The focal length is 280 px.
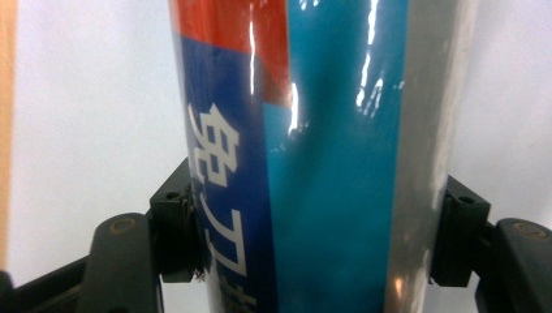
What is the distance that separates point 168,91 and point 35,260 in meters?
0.092

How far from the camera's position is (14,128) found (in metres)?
0.098

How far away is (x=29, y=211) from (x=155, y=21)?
0.289 ft

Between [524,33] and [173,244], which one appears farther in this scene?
[524,33]

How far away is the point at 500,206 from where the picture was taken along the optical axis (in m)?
0.115

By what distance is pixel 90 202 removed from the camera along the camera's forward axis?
108 millimetres

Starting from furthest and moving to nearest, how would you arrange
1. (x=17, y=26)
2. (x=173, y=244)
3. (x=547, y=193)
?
(x=547, y=193), (x=17, y=26), (x=173, y=244)

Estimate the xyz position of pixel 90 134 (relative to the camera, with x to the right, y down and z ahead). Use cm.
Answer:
(-6.6, -0.7, 10.0)

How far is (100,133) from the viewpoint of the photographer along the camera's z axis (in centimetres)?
10.0

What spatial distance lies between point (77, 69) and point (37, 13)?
18 millimetres

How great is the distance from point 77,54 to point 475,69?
0.437ft

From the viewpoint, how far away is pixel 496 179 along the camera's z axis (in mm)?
111

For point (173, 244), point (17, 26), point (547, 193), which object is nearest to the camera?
point (173, 244)

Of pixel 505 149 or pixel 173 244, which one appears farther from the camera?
pixel 505 149

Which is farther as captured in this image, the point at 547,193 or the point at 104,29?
the point at 547,193

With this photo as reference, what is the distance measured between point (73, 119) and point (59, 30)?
28mm

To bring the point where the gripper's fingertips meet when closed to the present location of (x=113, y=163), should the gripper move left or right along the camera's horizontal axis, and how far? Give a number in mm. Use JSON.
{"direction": "left", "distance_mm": 68}

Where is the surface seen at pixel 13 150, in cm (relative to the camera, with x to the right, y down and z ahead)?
(-9.4, -0.2, 10.1)

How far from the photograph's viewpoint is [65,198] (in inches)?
4.22

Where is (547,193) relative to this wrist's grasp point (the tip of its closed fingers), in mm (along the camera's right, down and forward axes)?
(101, 9, 1)

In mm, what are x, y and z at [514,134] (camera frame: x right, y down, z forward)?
(89, -8, 105)

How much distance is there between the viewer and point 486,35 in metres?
0.093

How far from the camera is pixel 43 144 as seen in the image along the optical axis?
0.328ft

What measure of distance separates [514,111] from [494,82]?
0.047ft

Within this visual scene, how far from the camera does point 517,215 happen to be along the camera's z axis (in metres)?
0.116

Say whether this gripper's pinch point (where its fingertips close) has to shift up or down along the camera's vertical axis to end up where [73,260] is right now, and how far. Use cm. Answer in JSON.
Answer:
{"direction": "down", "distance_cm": 3.6}

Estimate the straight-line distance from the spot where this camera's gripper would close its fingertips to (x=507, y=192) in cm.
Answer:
8.4
